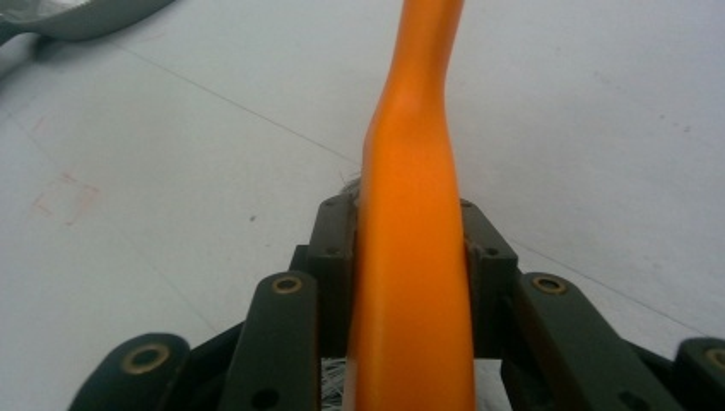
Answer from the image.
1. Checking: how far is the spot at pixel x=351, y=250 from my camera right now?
8.0 centimeters.
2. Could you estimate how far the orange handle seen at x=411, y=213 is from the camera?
8.5 centimeters.
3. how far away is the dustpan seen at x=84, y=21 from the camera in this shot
29.0 centimeters.
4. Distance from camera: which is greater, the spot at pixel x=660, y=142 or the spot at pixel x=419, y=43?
The spot at pixel x=660, y=142.
